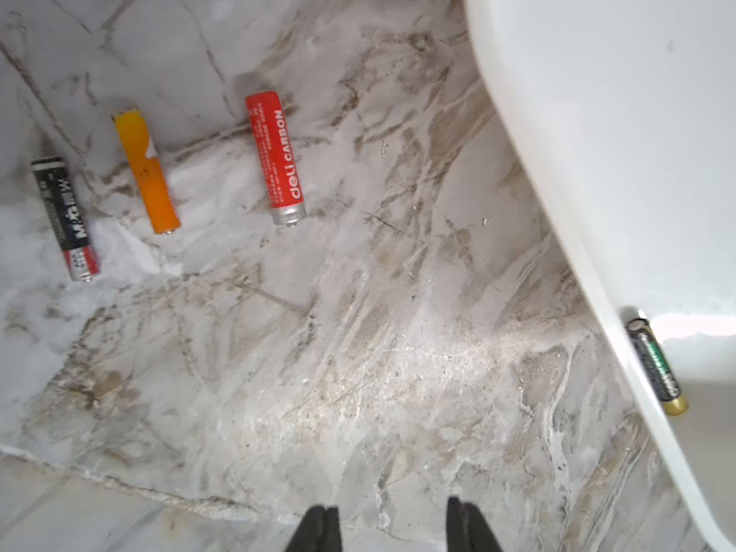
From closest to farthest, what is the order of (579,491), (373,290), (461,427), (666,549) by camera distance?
1. (373,290)
2. (461,427)
3. (579,491)
4. (666,549)

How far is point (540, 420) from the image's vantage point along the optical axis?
25.5 cm

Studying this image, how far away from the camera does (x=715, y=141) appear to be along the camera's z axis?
0.572 ft

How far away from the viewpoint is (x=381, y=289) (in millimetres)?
219

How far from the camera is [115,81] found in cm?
17.9

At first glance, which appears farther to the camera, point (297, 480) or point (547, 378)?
point (547, 378)

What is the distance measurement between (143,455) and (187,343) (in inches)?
1.99

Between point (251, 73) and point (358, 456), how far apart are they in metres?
0.171

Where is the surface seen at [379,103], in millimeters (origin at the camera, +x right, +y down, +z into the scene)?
(6, -70, 201)

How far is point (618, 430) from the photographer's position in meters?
0.270

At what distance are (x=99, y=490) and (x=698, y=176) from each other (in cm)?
27.7

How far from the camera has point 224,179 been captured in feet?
0.638

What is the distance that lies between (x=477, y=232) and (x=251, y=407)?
0.129 meters

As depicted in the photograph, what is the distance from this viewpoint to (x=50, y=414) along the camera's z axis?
19.9 centimetres

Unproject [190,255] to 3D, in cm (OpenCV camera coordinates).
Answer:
(-7.3, -0.8, 19.8)

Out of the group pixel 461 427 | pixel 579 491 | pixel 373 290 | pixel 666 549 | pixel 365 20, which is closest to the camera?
pixel 365 20

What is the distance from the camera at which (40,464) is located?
0.666 ft

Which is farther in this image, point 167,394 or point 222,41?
point 167,394

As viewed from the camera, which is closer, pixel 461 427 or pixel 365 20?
pixel 365 20

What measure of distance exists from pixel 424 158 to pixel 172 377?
0.141 m

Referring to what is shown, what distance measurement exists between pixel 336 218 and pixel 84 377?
119 mm

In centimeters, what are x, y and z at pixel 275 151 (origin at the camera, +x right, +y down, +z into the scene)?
(-3.6, -4.6, 18.4)

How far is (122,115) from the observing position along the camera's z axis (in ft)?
0.571
